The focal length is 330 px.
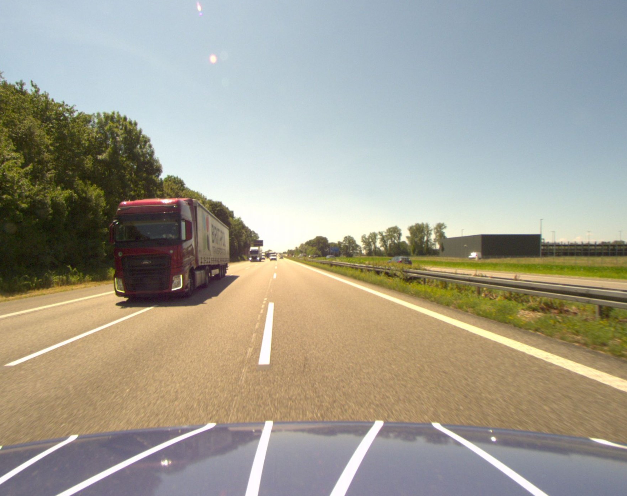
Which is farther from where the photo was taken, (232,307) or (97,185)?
(97,185)

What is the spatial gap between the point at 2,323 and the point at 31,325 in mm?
1187

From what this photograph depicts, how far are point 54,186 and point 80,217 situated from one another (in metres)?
2.69

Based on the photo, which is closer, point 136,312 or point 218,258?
point 136,312

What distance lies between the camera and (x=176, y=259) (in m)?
10.7

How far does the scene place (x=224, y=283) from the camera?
18.7 meters

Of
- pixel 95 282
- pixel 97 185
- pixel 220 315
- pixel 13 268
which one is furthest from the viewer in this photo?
pixel 97 185

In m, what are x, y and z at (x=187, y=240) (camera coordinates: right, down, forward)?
(-4.62, -0.27, 11.19)

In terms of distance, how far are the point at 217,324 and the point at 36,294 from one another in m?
12.9

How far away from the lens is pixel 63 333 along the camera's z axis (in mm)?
6611

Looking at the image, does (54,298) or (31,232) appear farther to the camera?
(31,232)

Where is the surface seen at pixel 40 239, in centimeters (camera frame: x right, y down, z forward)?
(-1720, -58, 1822)

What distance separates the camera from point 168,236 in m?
11.8

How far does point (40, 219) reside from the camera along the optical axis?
712 inches

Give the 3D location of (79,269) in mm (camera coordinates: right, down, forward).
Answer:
(-16884, 1542, 21136)

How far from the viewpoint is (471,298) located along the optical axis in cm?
1114

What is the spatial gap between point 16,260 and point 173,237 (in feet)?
41.9

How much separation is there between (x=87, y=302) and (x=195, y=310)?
5.38 m

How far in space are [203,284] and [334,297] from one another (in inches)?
245

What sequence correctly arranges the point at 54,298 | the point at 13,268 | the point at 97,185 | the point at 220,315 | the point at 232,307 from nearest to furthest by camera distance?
the point at 220,315, the point at 232,307, the point at 54,298, the point at 13,268, the point at 97,185

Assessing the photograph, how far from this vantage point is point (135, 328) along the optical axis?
7.22m

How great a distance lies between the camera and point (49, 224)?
63.5ft

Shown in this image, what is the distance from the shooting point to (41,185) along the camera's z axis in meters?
17.9
